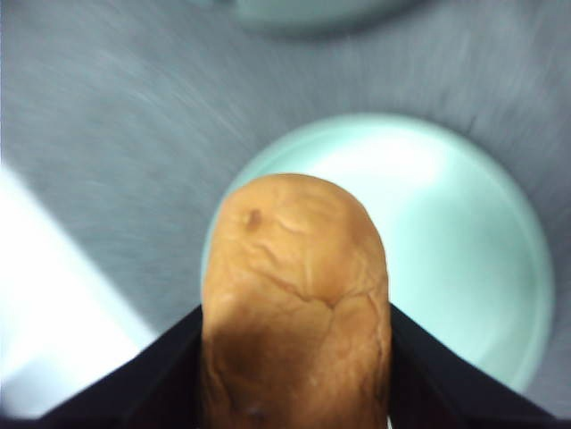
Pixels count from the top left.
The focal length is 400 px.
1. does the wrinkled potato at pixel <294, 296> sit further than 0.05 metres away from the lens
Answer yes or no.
Yes.
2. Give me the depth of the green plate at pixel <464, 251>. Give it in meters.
0.242 metres.
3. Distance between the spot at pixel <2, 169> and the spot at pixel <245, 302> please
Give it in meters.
0.328 metres.
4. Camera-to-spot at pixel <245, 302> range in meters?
0.091 metres.
